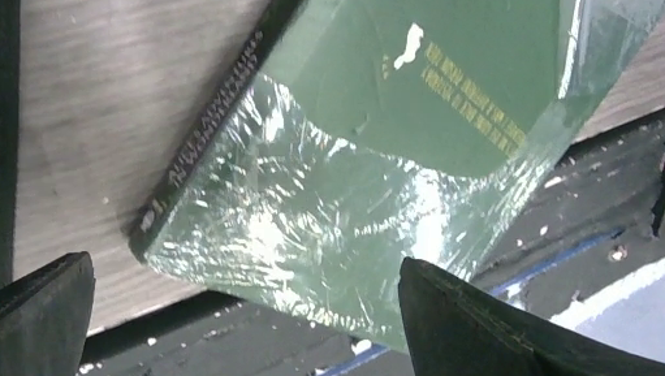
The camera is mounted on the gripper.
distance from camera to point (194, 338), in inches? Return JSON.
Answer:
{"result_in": 8.0}
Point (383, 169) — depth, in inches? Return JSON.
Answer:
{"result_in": 8.1}
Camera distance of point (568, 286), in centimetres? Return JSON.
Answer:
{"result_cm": 34.2}
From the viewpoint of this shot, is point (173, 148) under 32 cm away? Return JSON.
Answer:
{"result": true}
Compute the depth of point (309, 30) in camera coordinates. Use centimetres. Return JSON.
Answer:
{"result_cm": 16.3}
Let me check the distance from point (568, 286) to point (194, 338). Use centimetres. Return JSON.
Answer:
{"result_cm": 23.2}
